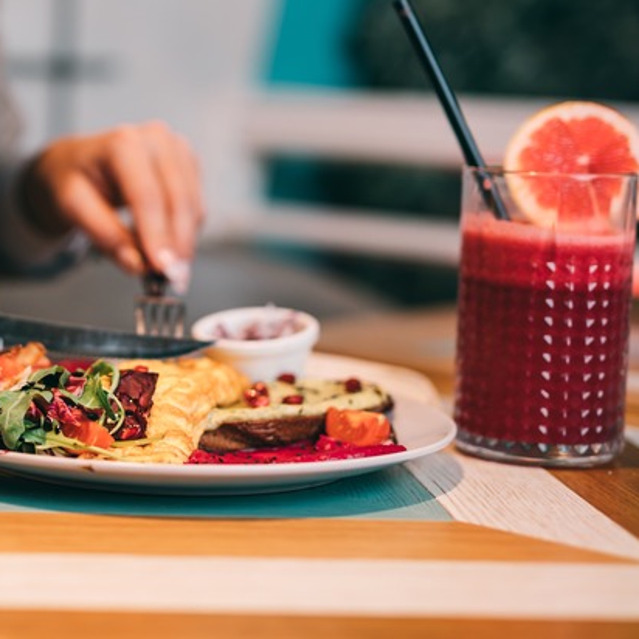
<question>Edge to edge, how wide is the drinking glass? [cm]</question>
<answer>approx. 8.0 cm</answer>
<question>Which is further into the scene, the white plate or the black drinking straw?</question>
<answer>the black drinking straw</answer>
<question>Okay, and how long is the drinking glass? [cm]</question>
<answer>approx. 13.6 cm</answer>
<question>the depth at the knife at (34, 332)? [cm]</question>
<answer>approx. 99.9 cm</answer>
